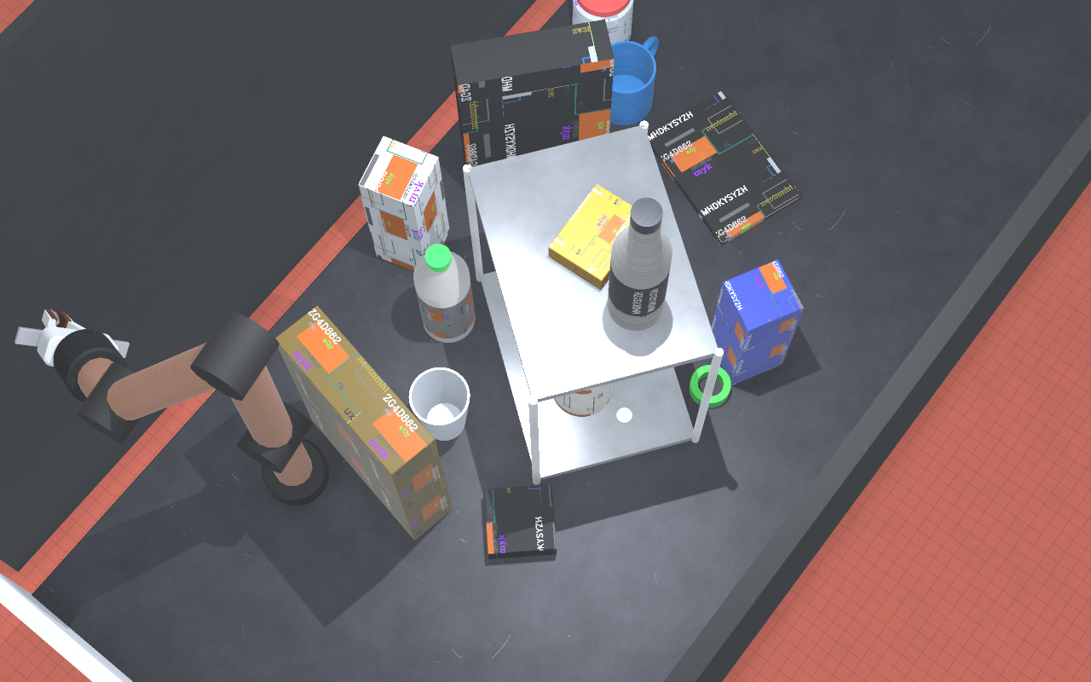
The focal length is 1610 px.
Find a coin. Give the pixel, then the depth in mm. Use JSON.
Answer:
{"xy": [624, 415], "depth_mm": 1983}

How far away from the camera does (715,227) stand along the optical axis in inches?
81.57

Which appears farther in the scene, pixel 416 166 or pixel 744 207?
pixel 744 207

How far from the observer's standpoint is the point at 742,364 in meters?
1.942

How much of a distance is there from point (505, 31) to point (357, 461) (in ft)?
4.758

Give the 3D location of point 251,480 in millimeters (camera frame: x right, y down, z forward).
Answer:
(-361, 171, 1971)

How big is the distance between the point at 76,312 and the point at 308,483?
24.93 inches

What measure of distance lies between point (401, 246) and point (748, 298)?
1.472ft

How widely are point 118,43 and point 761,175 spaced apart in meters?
0.839

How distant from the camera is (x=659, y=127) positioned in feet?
6.965

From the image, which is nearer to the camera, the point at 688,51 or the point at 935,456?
the point at 688,51

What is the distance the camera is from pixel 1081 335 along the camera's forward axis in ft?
9.490

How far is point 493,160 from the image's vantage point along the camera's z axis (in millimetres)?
2022

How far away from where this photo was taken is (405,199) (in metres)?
1.869

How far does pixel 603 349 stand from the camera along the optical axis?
66.63 inches

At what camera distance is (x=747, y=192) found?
208.9 cm

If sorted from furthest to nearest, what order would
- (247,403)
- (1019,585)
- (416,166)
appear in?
1. (1019,585)
2. (416,166)
3. (247,403)

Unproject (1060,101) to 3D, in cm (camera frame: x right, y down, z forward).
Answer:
(68.7, -32.0, 214.6)
